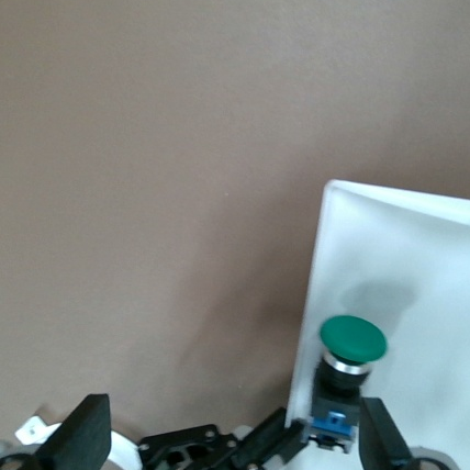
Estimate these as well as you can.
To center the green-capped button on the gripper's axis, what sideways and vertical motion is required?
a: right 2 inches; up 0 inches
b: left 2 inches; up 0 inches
a

